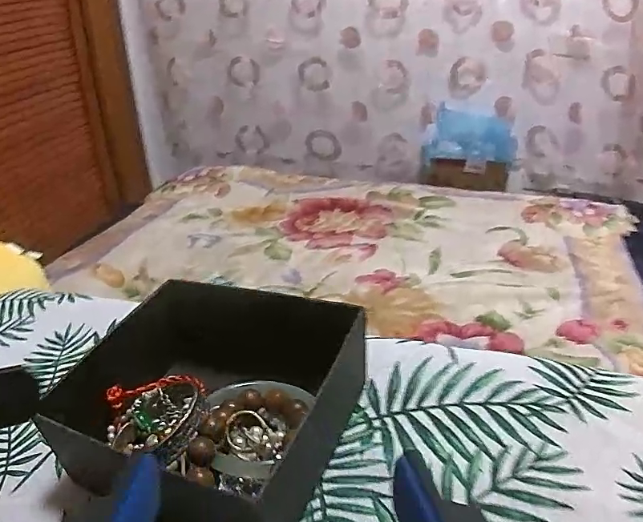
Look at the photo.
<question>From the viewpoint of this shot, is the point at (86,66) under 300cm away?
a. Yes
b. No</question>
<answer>a.</answer>
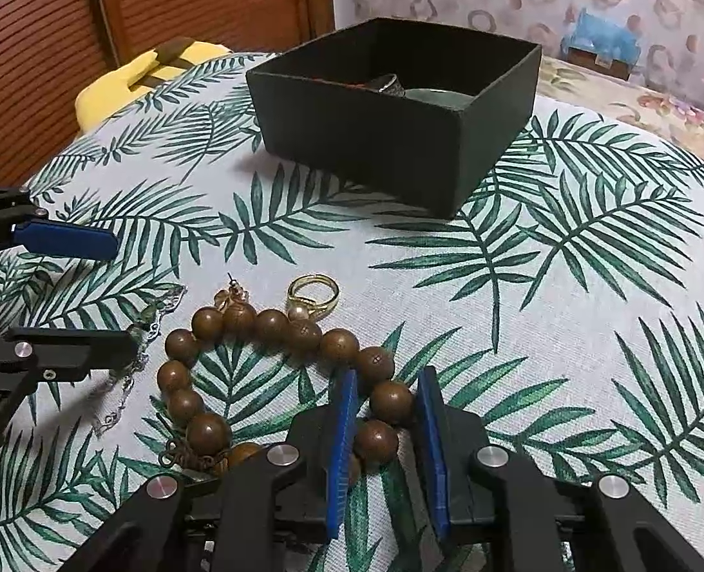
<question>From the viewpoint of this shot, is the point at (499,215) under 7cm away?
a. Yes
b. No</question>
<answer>b.</answer>
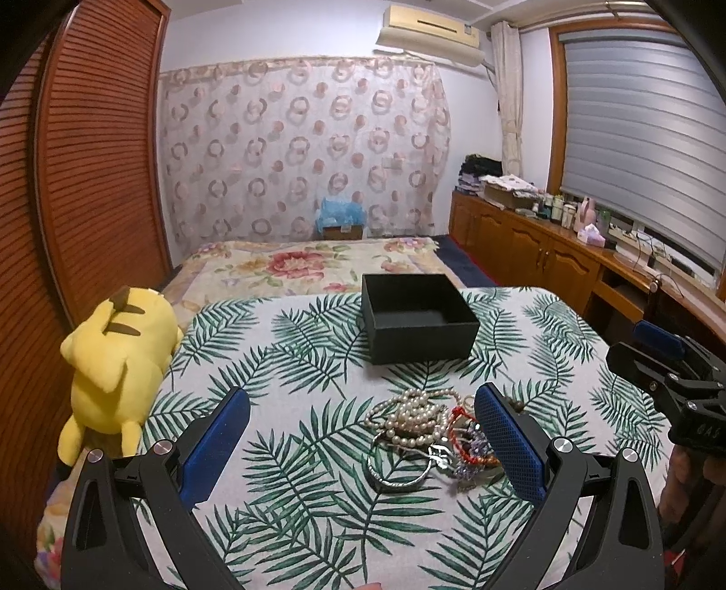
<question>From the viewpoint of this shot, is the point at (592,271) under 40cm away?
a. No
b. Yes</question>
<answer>a.</answer>
